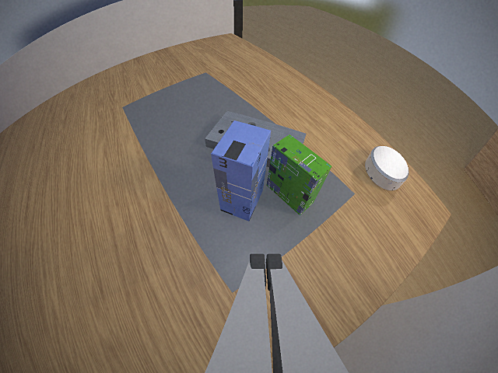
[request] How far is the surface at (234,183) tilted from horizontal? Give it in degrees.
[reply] roughly 90°
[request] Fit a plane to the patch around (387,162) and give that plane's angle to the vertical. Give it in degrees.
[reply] roughly 90°
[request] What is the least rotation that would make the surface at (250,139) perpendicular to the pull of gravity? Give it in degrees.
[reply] roughly 0°
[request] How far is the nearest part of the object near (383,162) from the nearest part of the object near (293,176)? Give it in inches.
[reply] roughly 5.1 inches
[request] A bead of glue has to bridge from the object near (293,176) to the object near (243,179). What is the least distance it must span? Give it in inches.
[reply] roughly 0.4 inches
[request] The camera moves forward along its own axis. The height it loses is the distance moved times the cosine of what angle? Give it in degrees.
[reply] roughly 34°
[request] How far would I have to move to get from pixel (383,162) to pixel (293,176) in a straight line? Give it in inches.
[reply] roughly 7.6 inches
